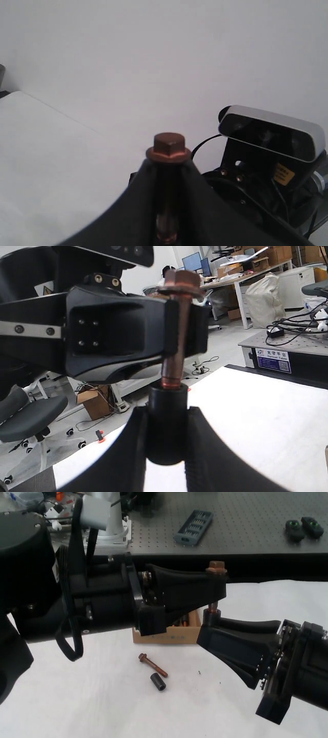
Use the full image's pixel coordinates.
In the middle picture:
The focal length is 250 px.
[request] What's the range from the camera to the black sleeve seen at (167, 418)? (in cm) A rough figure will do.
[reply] 10 centimeters
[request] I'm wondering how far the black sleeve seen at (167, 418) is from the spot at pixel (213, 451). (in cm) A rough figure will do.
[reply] 3 centimeters
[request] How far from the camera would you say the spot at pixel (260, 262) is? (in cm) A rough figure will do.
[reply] 383 centimeters
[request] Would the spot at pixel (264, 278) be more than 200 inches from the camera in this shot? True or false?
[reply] False
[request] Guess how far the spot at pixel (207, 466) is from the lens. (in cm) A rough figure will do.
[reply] 7 centimeters
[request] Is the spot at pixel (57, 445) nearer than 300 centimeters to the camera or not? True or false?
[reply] True
